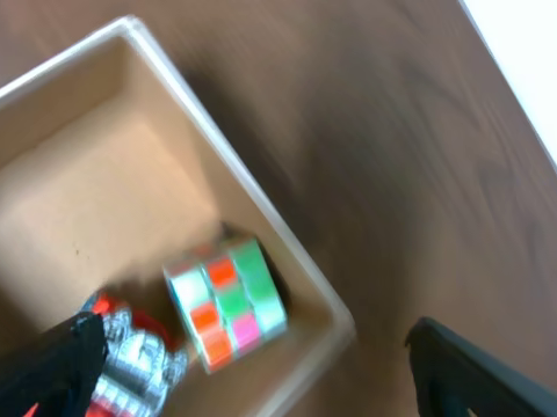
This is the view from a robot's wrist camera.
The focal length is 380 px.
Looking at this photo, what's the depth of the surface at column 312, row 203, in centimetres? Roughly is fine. Its depth is about 31 cm.
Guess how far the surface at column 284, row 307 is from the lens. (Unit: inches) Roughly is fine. Roughly 10 in.
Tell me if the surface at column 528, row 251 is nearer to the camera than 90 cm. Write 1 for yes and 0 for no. 1
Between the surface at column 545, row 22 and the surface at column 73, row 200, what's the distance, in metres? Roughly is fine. roughly 0.41 m
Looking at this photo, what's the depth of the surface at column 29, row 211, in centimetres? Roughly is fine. About 22 cm.
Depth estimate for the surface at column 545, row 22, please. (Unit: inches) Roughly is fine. The depth is 14 in.
